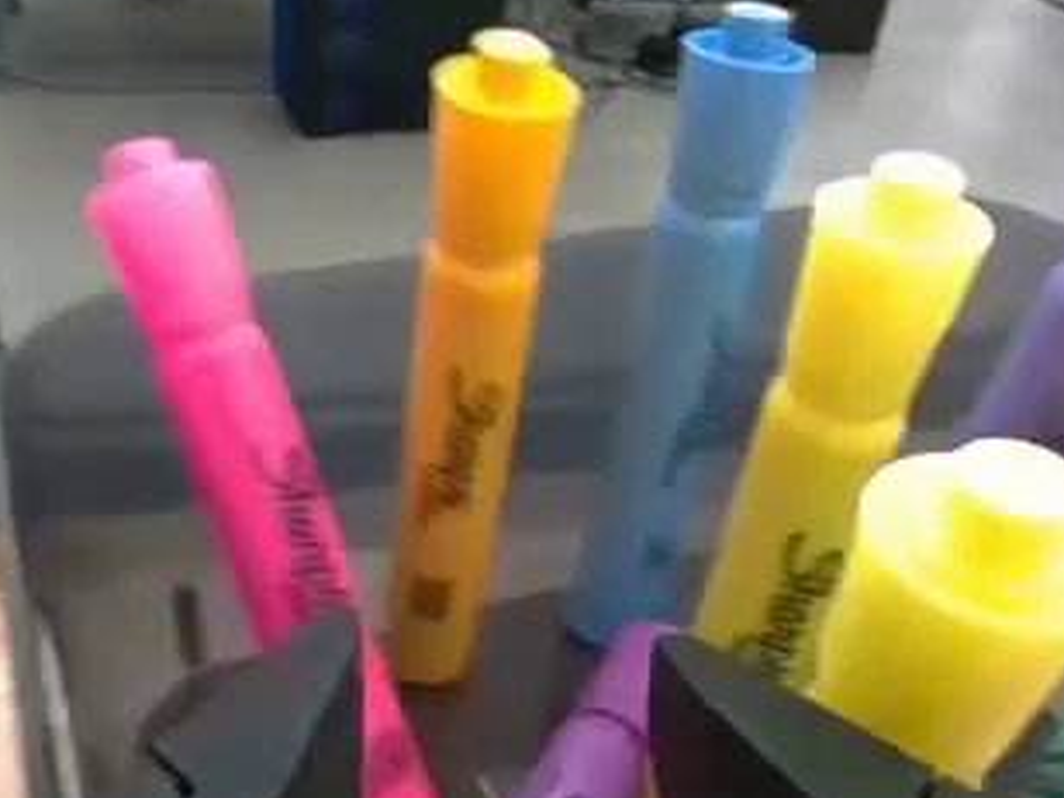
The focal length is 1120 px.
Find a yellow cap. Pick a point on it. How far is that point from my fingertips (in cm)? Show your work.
Where the fingertips would meet: pixel (514, 679), depth ~ 11.0 cm
Yellow cap: pixel (506, 122), depth ~ 14.4 cm
Forward = object depth - fingertip depth = 14.4 - 11.0 = 3.4 cm
Right of the fingertips ~ 0.2 cm
Down from the fingertips ~ -6.5 cm
Distance = sqrt(forward**2 + right**2 + down**2) = sqrt(3.4**2 + 0.2**2 + (-6.5)**2) = 7.3 cm
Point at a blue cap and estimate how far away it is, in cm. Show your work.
Location: (741, 81)
Opposite edges: (728, 215), (755, 6)
Span in pixels = sqrt((755 - 728)**2 + (215 - 6)**2) = 211 px
Real span ~ 2.9 cm
Depth = focal length * real span / span in pixels = 1120 * 2.9 / 211 = 15.4 cm
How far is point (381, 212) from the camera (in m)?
2.228
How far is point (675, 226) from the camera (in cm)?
17.0
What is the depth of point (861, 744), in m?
0.080
